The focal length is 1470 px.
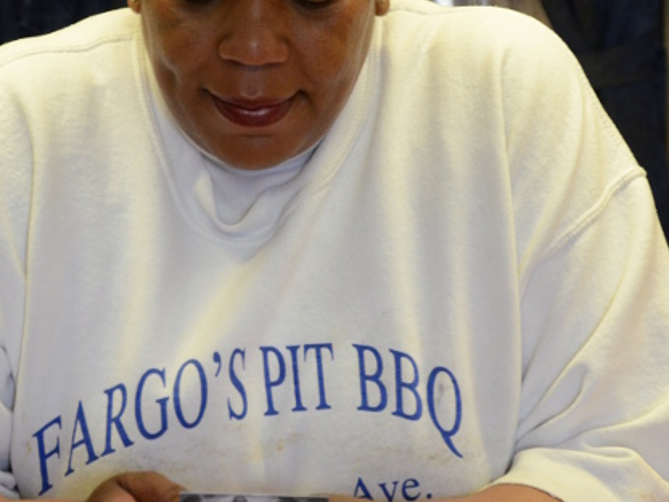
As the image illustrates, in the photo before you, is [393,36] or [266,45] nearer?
[266,45]

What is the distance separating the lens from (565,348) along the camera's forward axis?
1.33 m

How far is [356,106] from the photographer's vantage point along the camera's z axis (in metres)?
1.38

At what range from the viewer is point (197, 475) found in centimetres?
131

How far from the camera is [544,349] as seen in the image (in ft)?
4.43

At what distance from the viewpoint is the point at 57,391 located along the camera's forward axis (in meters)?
1.30

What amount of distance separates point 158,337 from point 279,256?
129mm

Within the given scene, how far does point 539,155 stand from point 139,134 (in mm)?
370

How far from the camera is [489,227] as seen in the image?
1.35 m

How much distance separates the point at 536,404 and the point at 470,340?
86mm

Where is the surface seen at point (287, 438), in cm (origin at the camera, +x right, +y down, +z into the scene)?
(-4, 16, 129)

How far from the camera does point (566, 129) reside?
54.0 inches

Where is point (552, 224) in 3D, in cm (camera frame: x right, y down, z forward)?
(20, -2, 135)

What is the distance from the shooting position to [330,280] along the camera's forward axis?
1.32 meters

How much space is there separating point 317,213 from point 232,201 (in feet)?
0.26

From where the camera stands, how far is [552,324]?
1.35 meters

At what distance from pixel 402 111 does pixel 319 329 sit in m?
0.23

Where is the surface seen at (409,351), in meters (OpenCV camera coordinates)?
(0.07, 0.09, 1.32)

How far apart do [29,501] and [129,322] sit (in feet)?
0.60
